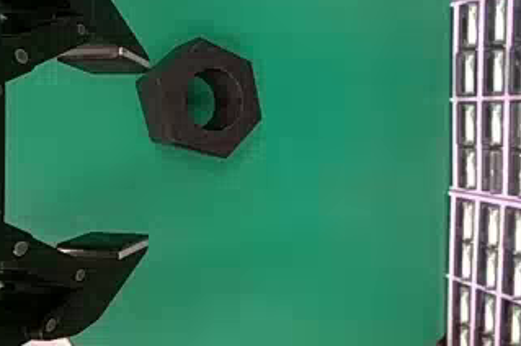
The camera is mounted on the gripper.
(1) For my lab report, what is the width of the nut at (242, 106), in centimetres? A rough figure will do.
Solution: 9 cm
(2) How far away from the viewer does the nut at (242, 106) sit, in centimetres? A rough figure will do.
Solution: 30 cm
